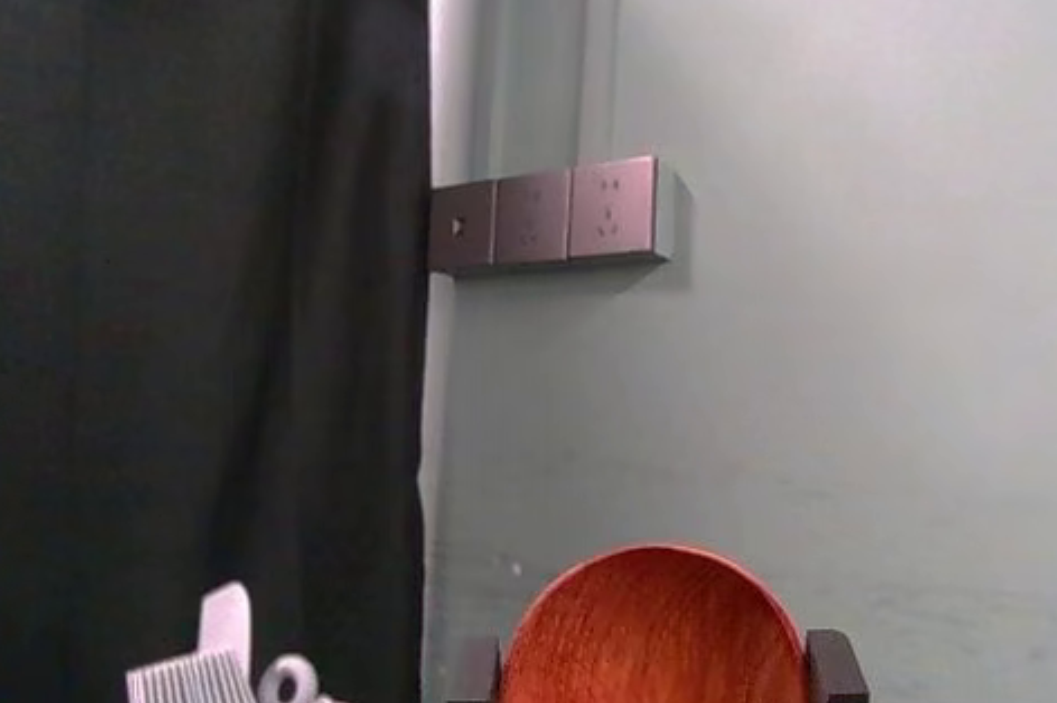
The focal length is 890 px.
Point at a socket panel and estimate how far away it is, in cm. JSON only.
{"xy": [552, 220], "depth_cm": 81.2}
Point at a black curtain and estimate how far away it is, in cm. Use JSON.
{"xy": [148, 139], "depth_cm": 75.8}
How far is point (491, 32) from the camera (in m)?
0.92
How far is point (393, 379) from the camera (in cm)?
87.9
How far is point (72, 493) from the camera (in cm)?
72.4
